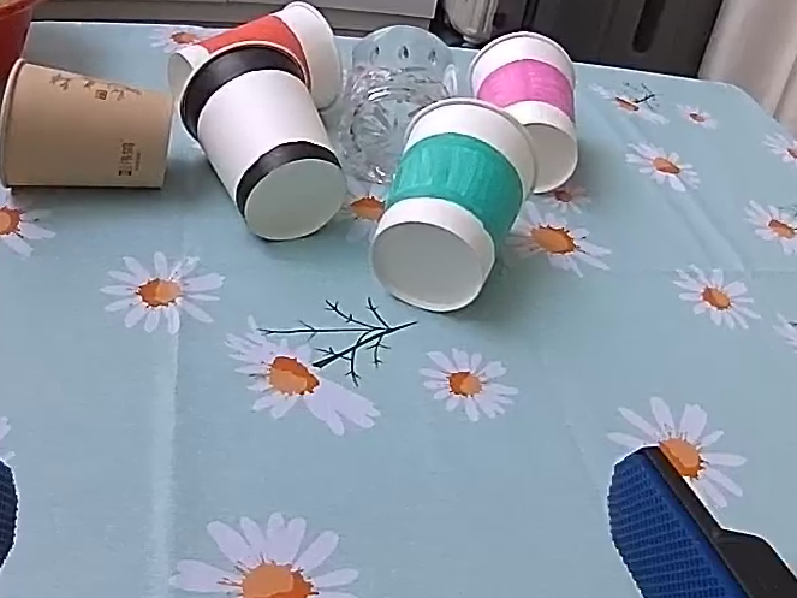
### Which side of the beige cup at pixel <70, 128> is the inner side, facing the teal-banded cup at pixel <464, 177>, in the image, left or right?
right

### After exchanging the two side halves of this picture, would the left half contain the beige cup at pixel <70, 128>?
no

